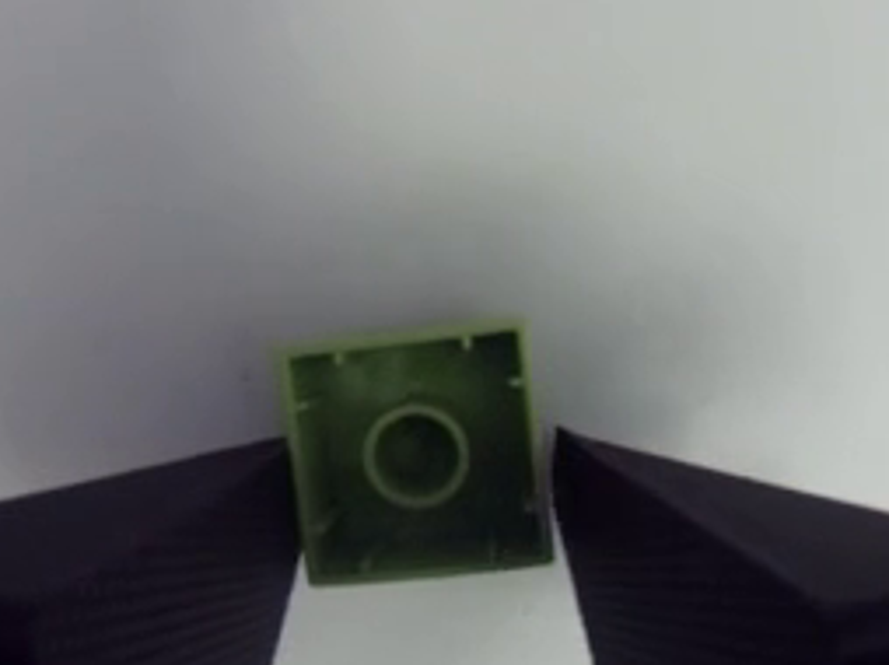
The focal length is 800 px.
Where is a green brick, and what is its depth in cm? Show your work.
Pixel: (411, 421)
Edges: (397, 335), (432, 574)
Size in pixels = √((432 − 397)² + (574 − 335)²) = 242 px
Actual size ≈ 3.8 cm
Distance from the camera = focal length × actual size ÷ size in pixels = 800 × 3.8 ÷ 242 = 12.6 cm
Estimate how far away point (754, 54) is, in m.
0.123
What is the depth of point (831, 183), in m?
0.120
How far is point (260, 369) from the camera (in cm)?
12.1
